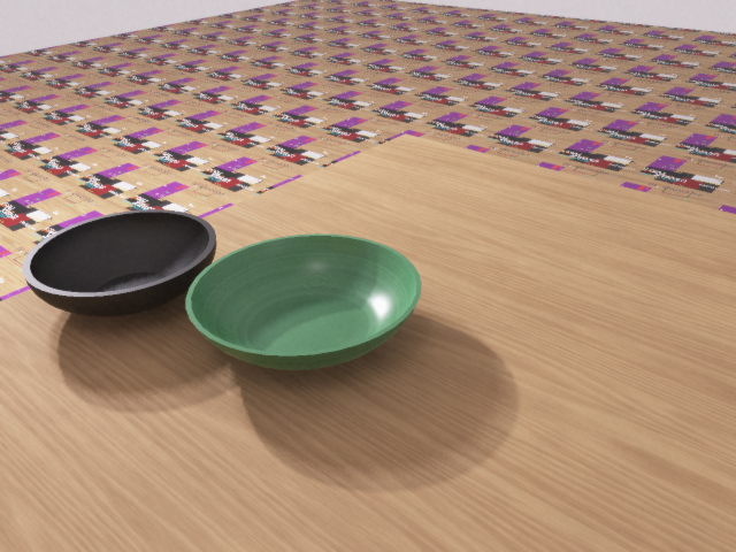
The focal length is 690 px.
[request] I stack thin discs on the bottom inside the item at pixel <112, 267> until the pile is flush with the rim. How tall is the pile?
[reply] 1.3 inches
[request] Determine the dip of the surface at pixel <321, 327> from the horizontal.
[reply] 0 degrees
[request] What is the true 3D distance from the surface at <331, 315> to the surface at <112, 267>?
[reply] 6.8 inches
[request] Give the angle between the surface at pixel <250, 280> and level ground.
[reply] 45 degrees
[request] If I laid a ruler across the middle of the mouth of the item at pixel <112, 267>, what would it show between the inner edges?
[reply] 4.4 inches
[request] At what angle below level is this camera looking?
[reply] 30 degrees
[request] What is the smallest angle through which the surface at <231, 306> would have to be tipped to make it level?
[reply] 37 degrees
